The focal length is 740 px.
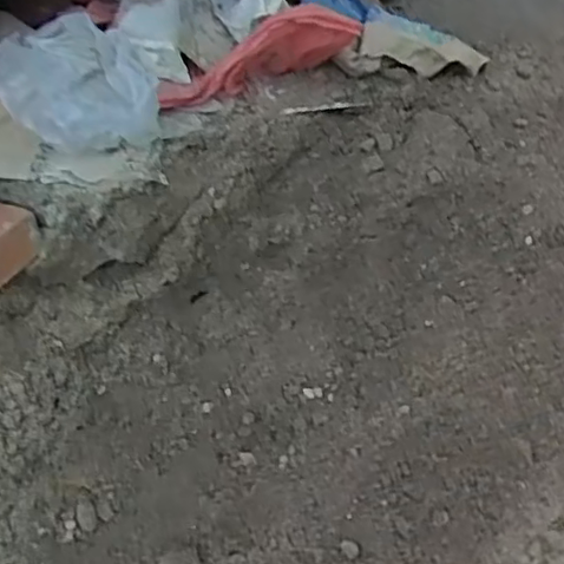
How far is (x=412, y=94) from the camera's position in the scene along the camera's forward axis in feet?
2.952

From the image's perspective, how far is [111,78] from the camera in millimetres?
748

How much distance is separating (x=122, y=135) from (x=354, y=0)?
0.362m

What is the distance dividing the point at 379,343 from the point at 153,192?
1.041 ft

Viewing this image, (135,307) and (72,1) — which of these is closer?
(135,307)

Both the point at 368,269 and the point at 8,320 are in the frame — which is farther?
the point at 368,269

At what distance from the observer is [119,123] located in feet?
2.427

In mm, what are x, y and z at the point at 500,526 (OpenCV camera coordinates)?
(216, 242, 734)

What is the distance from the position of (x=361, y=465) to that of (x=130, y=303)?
0.978ft

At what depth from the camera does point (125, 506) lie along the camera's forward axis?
77.7cm

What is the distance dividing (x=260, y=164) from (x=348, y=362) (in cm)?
25.3

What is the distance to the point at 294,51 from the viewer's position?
2.709 ft

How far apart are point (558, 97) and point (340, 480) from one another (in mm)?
591

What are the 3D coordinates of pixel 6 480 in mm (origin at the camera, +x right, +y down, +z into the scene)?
(-267, 192, 727)

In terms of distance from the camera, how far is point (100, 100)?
0.740 m

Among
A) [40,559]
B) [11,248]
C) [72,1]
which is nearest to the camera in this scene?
[11,248]

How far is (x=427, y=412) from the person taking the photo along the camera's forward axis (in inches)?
31.55

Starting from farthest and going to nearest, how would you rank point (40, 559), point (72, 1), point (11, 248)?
point (72, 1)
point (40, 559)
point (11, 248)

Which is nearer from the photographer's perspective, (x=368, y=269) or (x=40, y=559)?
(x=40, y=559)

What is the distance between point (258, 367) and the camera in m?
0.859

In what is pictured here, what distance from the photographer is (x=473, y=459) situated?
30.11 inches

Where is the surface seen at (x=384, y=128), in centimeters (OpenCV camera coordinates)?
(12.1, -18.3, 87.7)

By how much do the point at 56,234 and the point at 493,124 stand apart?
0.539 metres
